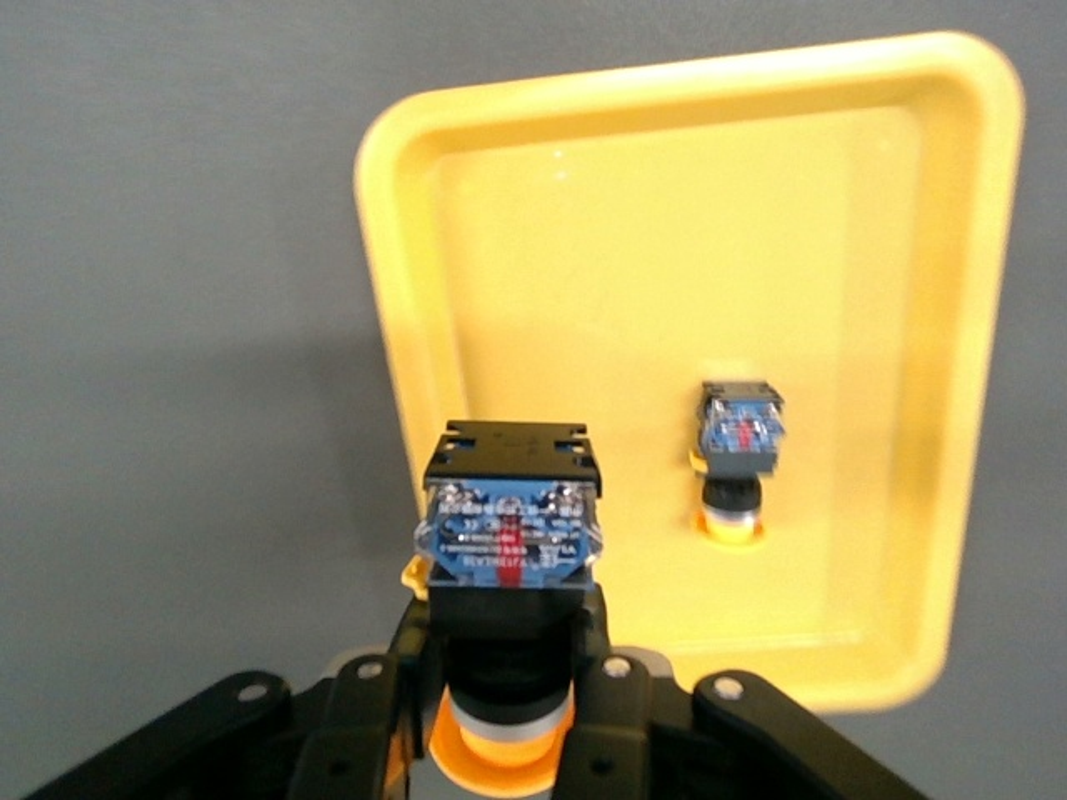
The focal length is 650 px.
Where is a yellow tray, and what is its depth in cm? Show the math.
Pixel: (597, 242)
Edge pixels: (402, 427), (987, 360)
Size in the image = √((987 - 402)² + (427 - 360)²) = 589 px
Actual size ≈ 26.7 cm
Depth = focal length · actual size / size in the image = 650 · 26.7 / 589 = 29.5 cm
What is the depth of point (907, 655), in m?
0.35
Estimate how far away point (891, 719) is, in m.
0.40
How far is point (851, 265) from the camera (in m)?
0.30
